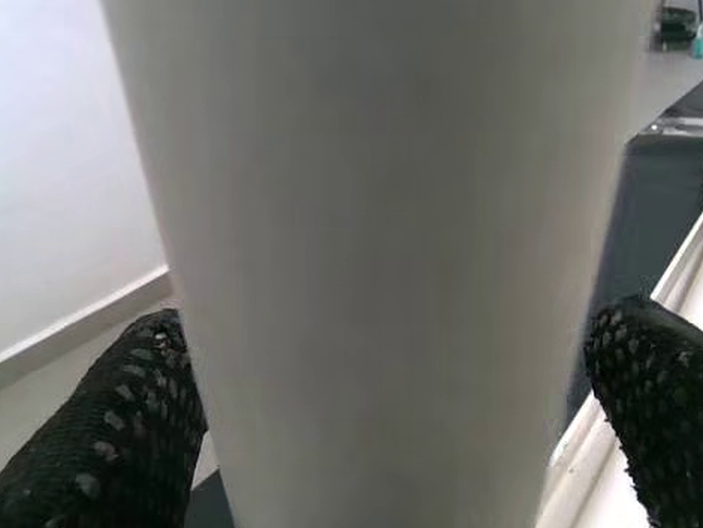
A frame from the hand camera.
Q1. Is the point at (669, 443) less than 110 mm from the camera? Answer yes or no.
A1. Yes.

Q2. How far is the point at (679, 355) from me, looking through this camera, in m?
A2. 0.078

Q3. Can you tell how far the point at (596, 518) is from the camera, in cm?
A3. 22.6

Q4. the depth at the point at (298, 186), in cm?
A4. 4.8

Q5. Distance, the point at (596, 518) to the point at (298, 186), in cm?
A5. 22.8

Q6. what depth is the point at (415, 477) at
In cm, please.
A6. 6.0

